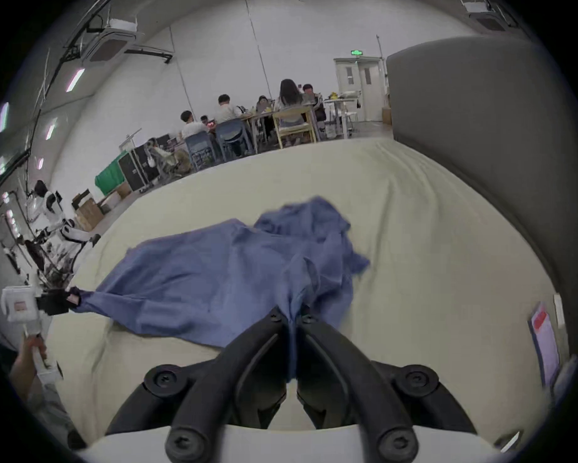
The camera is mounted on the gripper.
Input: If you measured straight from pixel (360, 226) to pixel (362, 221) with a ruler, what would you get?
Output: 19 millimeters
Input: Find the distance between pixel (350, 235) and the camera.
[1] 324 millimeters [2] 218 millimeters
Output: [1]
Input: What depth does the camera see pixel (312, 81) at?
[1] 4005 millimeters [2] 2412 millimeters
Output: [1]
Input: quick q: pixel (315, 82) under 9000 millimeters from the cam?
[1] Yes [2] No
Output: [1]
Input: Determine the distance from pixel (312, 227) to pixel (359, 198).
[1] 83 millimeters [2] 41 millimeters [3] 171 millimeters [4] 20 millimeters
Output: [3]
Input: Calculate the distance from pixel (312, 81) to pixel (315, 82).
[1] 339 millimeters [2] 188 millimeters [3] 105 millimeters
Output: [3]
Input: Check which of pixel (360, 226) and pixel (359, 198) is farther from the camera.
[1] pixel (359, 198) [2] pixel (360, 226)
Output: [1]
